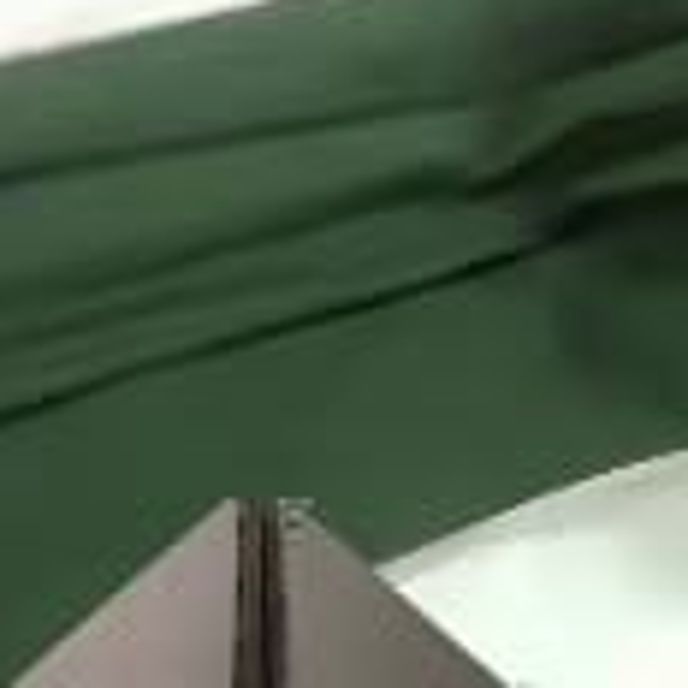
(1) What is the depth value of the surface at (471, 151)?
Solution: 361 mm
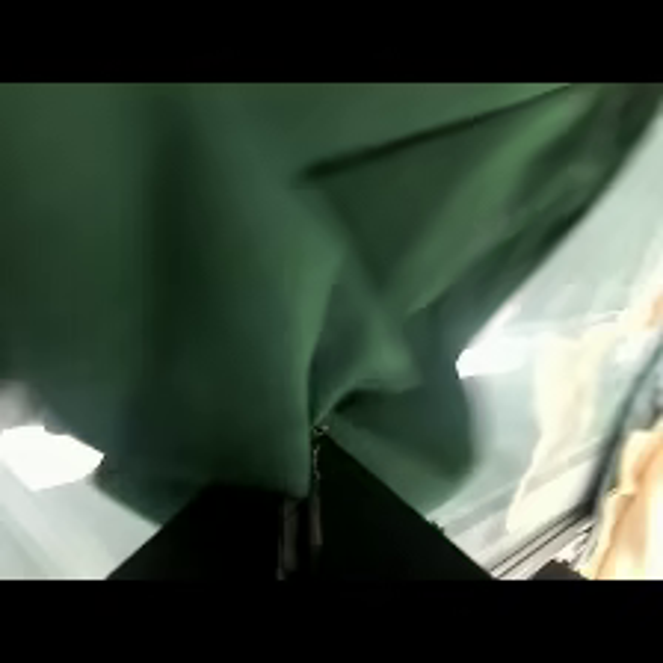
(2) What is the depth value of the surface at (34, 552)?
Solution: 184 mm
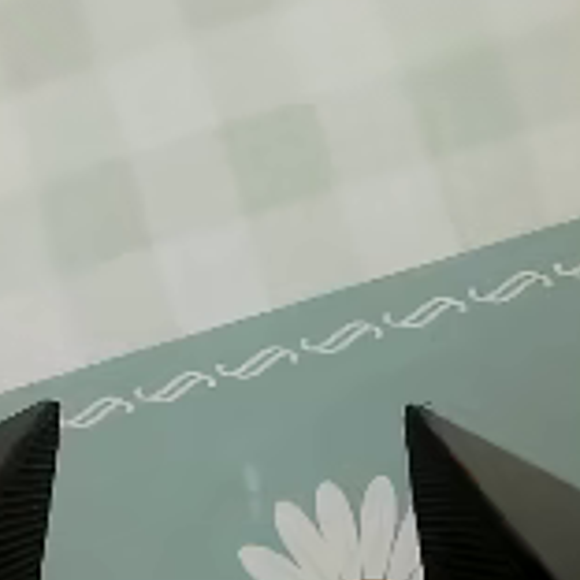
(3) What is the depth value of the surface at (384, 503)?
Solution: 353 mm
